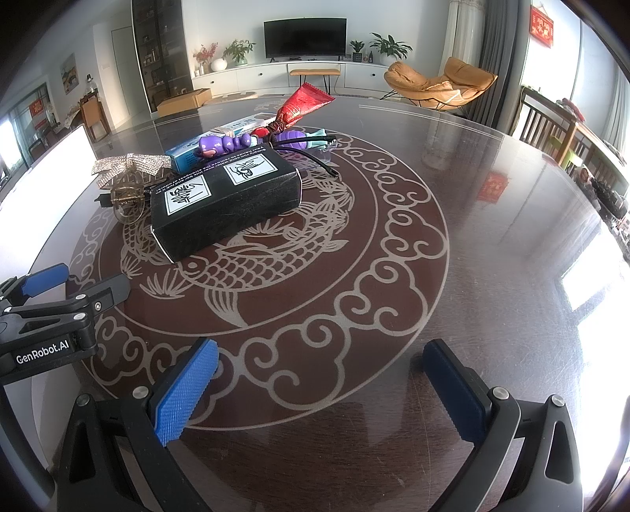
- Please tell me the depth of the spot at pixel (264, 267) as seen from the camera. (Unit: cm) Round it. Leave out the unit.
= 15
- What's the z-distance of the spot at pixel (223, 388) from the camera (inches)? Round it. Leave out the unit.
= 4
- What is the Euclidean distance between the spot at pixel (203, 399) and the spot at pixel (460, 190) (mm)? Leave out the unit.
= 272
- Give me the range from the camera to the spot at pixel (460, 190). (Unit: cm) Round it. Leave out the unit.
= 21
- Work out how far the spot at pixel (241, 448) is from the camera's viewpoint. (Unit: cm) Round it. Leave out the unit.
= 9
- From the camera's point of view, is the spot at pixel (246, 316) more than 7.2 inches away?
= no
